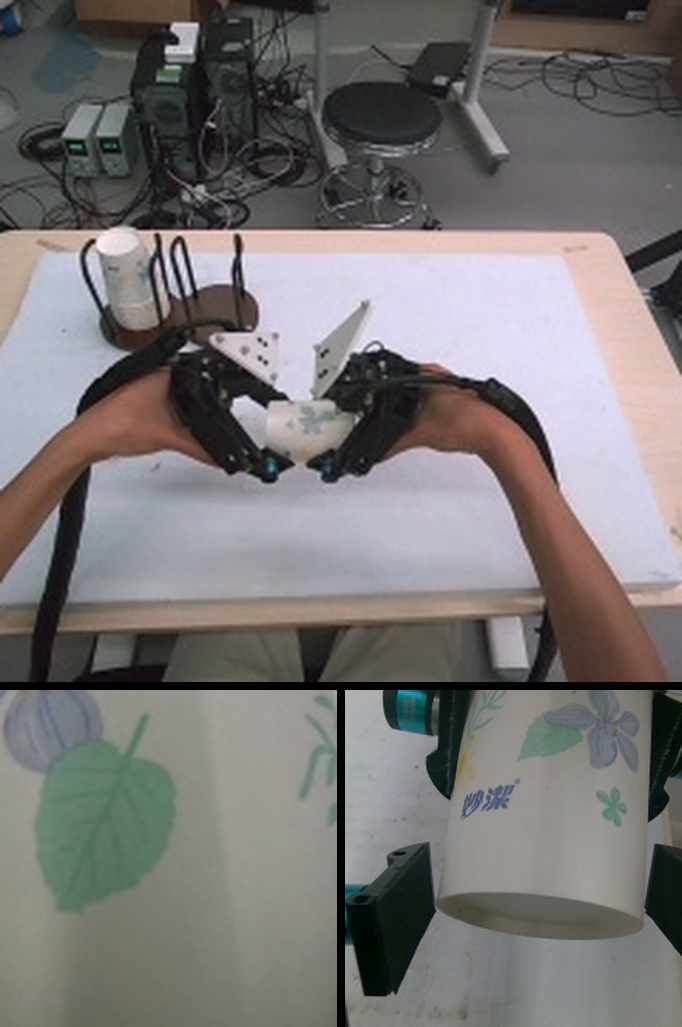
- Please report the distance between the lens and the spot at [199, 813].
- 0.056 metres
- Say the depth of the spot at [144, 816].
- 0.054 metres
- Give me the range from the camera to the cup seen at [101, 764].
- 0.054 metres
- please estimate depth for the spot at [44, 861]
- 0.054 metres
